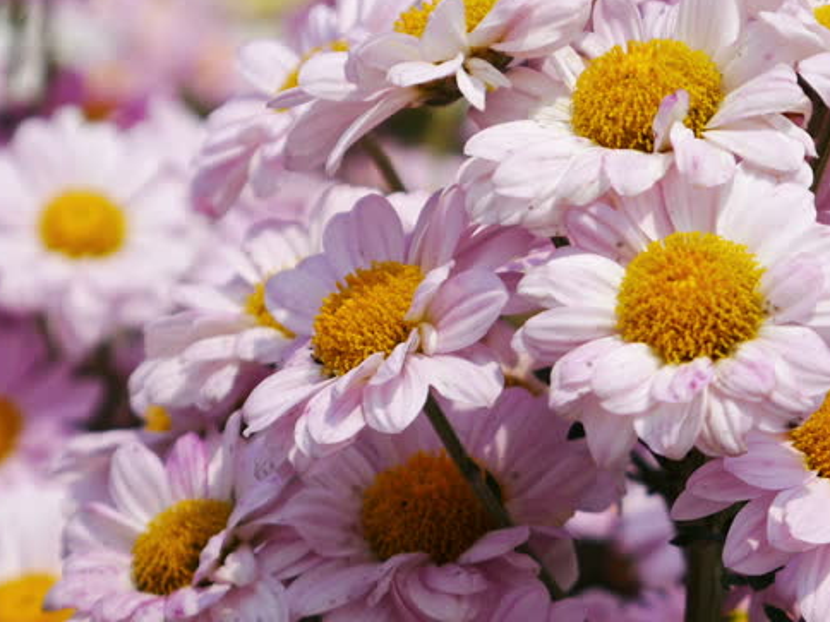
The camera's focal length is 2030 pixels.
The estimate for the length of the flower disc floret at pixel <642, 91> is 0.8 inches.
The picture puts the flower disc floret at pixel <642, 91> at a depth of 10.3 inches.
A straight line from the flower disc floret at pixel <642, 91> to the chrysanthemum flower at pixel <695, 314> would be 1.2 inches long.
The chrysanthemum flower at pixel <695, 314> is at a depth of 9.8 inches.
